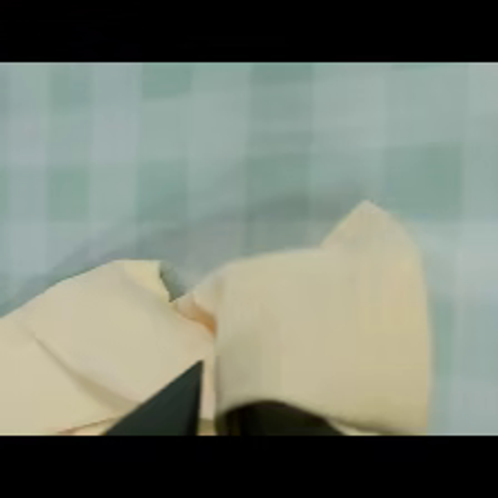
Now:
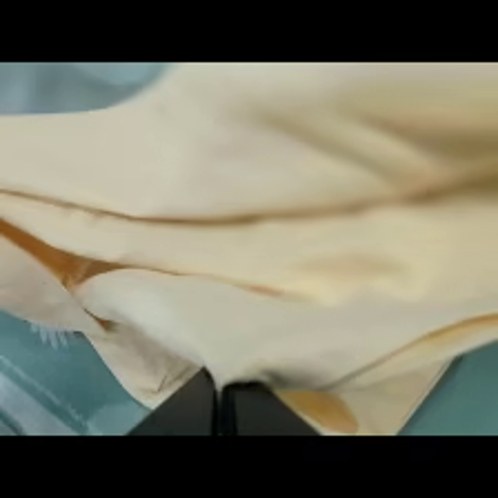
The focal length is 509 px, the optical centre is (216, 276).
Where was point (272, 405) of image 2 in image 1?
on the gripper
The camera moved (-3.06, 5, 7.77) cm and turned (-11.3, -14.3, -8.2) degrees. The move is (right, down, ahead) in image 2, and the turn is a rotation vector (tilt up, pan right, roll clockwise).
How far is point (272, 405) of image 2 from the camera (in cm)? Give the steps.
Same point in image 1: it moves with the camera, so can't triangulate
Estimated depth ≈ 15.0 cm
